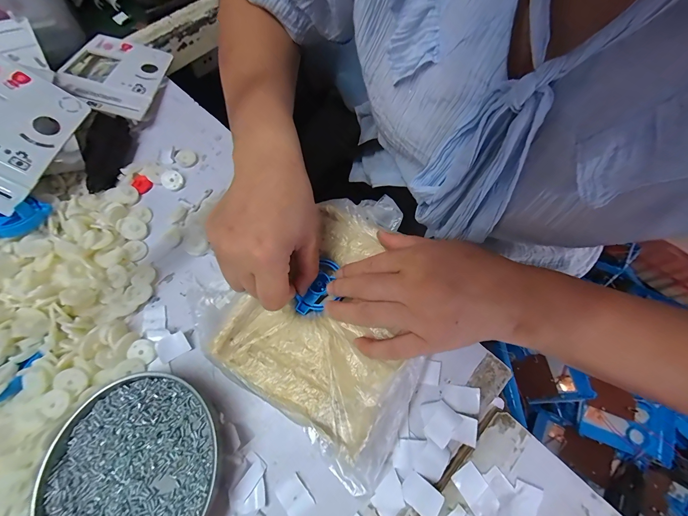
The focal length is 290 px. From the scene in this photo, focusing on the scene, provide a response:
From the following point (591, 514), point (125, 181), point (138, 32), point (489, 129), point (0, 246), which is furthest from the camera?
point (138, 32)

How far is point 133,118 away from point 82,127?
58 mm

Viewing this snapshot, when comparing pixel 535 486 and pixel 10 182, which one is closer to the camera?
pixel 535 486

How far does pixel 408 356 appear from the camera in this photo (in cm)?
21.2

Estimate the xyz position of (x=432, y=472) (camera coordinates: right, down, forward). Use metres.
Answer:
(0.070, 0.169, 0.229)

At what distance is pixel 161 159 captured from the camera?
353mm

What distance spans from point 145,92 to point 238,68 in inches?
8.15

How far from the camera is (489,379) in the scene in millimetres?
257

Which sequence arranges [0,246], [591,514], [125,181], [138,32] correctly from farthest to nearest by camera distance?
1. [138,32]
2. [125,181]
3. [0,246]
4. [591,514]

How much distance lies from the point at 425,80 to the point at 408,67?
0.016 meters

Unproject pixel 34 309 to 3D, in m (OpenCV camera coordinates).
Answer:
(-0.281, 0.047, 0.263)

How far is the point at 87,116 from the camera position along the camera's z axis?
323 mm

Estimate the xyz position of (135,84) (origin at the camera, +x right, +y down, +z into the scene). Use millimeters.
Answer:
(-274, -228, 380)

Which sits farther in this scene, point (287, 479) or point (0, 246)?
point (0, 246)

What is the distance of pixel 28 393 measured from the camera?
23.7 centimetres

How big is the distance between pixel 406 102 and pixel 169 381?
0.304 m

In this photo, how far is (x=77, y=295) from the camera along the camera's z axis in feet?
0.892

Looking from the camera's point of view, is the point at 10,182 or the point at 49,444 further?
the point at 10,182

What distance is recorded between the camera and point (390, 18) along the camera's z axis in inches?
8.37

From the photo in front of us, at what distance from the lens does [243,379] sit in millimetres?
236

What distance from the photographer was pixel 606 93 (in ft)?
0.492

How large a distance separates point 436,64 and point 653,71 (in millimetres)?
113

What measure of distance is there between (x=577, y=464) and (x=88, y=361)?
0.731 m
